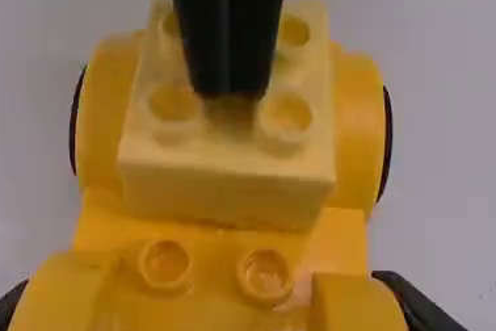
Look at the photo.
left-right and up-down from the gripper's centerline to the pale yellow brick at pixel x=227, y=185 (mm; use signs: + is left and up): [-3, 30]
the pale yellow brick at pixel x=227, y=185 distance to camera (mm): 76
